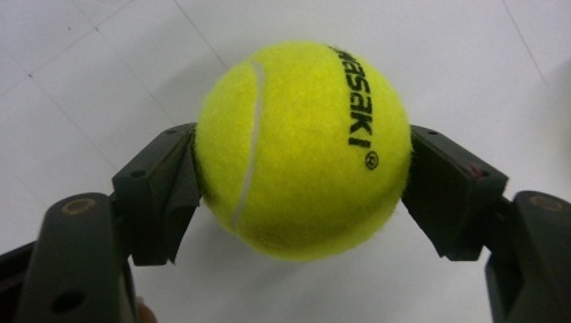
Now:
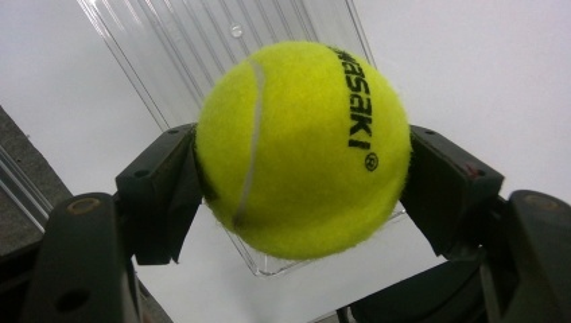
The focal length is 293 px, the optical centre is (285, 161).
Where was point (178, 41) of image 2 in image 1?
out of view
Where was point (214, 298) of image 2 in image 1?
out of view
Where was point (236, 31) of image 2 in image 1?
out of view
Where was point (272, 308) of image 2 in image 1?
out of view
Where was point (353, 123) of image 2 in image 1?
moved
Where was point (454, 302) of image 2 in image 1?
out of view
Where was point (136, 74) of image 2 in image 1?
out of view
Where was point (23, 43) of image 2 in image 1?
out of view
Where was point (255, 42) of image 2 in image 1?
out of view
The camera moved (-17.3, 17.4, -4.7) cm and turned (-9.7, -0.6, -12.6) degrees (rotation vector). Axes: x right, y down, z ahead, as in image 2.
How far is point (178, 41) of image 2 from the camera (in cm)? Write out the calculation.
Same point in image 1: out of view, so can't triangulate
Depth: about 18.5 cm
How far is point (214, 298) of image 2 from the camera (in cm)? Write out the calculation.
Same point in image 1: out of view, so can't triangulate
Depth: about 24.8 cm
